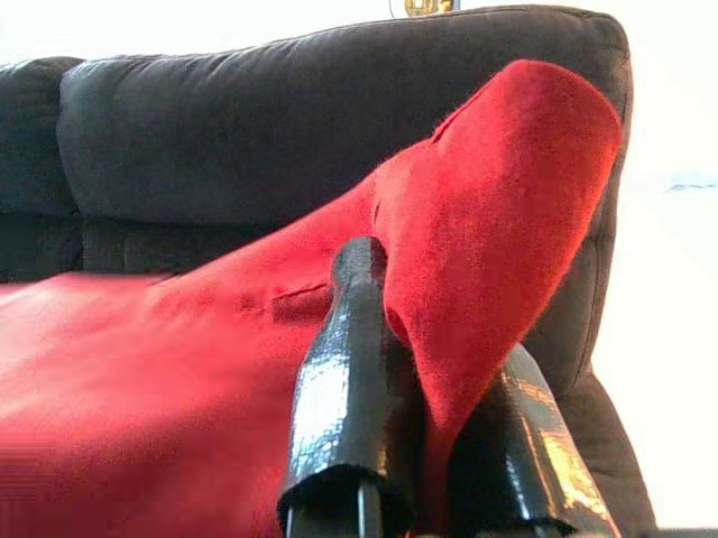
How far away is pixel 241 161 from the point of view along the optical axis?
462 millimetres

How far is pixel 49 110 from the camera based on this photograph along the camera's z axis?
0.573 m

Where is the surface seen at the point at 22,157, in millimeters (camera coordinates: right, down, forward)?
(-442, -138, 594)

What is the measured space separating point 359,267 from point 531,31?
0.384 meters

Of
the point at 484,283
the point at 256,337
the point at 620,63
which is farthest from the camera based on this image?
the point at 620,63

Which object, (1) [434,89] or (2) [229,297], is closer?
(2) [229,297]

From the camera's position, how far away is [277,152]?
0.444 metres

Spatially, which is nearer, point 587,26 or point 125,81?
point 587,26

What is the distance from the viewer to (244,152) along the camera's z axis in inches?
18.02

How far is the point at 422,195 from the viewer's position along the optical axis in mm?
64

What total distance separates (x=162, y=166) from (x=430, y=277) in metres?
0.513

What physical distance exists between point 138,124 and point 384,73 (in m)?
0.288

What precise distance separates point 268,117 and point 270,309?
0.369 meters

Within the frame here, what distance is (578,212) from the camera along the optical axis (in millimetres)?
62

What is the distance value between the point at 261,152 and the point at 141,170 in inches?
6.63

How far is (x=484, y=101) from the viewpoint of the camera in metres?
0.067

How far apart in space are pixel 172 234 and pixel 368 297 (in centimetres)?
53.3

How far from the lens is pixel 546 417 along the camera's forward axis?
55mm

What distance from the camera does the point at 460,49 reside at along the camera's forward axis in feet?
1.250

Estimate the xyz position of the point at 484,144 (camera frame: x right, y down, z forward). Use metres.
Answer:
(0.017, -0.016, 0.062)

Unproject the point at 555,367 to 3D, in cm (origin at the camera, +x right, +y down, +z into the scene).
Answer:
(18.8, 10.0, 43.1)

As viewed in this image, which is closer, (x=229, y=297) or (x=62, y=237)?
(x=229, y=297)

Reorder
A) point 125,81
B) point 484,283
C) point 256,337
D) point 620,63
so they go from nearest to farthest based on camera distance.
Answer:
point 484,283
point 256,337
point 620,63
point 125,81
